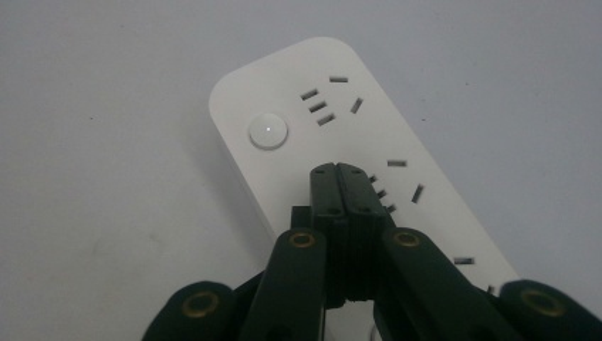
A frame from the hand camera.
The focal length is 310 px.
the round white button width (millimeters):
14
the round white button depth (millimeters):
117
